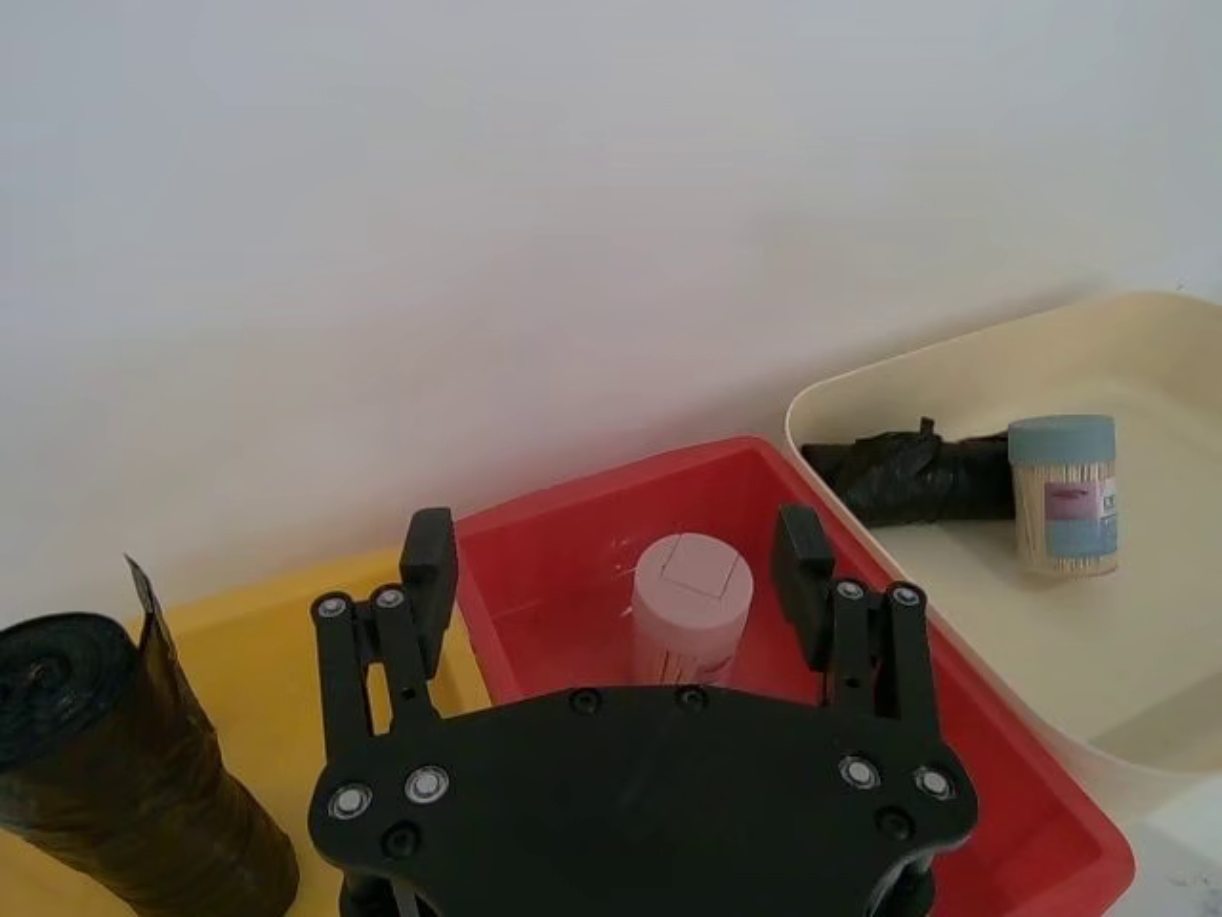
> What's the distance to the pink-lidded jar at [694, 587] from the camera position?
Looks like 0.319 meters.
> What's the distance to the blue-lidded jar at [1062, 453] from the camera position?
Looks like 0.398 meters.
> What would a ruler say the blue-lidded jar at [1062, 453] is, lengthwise?
Around 0.088 meters long.
> How far apart, point to point, are the pink-lidded jar at [694, 587] and the blue-lidded jar at [1062, 453]?
roughly 0.227 meters
